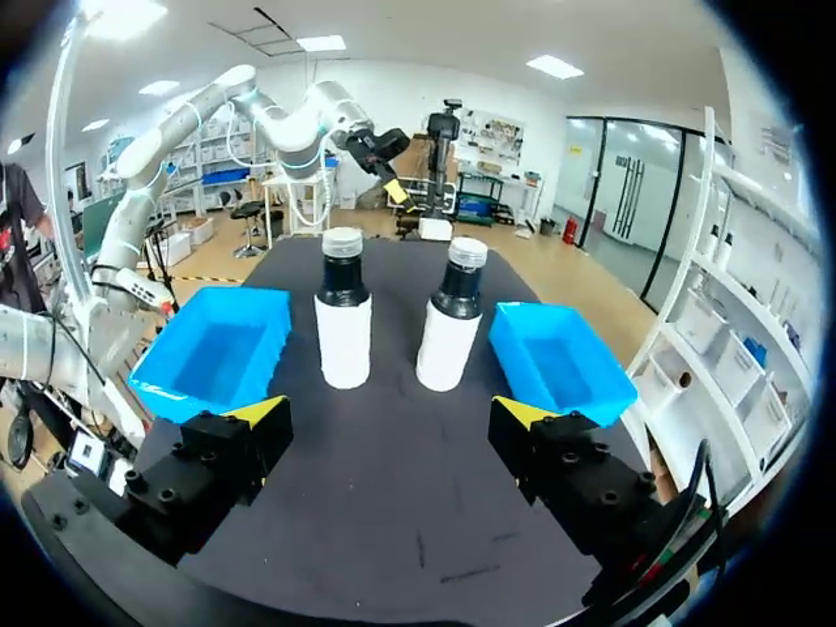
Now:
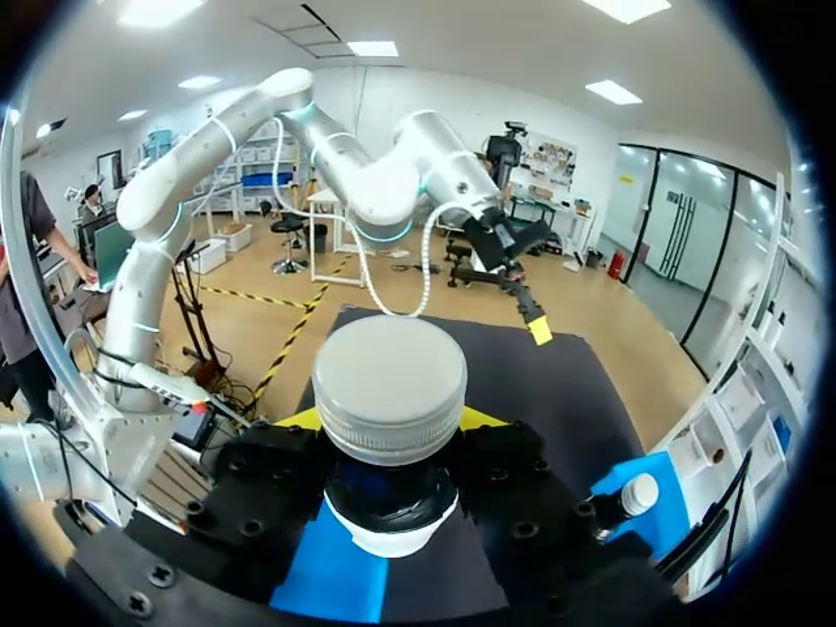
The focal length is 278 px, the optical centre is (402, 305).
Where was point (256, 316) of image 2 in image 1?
hidden
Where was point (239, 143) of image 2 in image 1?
[203, 122]
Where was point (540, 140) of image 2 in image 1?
[486, 118]
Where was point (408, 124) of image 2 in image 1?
[312, 90]
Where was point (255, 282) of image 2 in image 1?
[219, 267]
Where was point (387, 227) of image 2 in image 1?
[297, 154]
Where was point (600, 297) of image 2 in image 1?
[554, 259]
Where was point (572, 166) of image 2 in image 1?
[520, 141]
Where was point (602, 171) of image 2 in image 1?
[552, 145]
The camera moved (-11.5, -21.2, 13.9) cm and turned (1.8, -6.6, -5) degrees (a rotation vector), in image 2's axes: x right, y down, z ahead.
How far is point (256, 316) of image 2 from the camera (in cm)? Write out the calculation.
Match in image 1: hidden, so can't triangulate
Depth by eye ≈ 174.1 cm
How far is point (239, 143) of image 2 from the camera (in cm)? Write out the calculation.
Match in image 1: (203, 122)
Lens distortion: too large to triangulate
Depth by eye ≈ 39.6 cm
